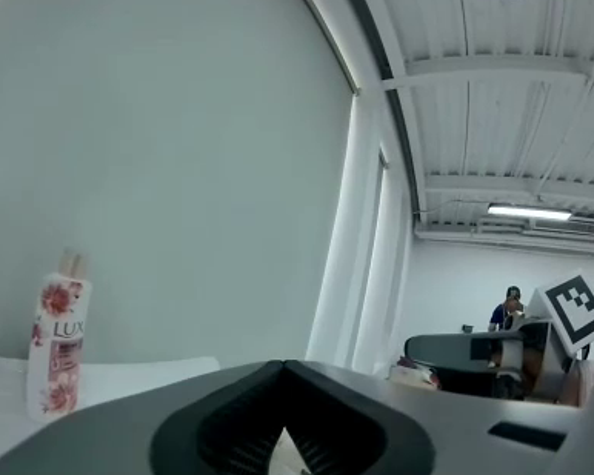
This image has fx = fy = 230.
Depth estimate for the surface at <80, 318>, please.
approximately 20.3 cm
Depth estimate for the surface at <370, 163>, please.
approximately 134.6 cm
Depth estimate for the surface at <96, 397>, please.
approximately 23.0 cm
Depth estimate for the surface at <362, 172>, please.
approximately 132.3 cm
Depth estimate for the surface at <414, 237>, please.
approximately 348.1 cm
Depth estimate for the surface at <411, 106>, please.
approximately 167.2 cm
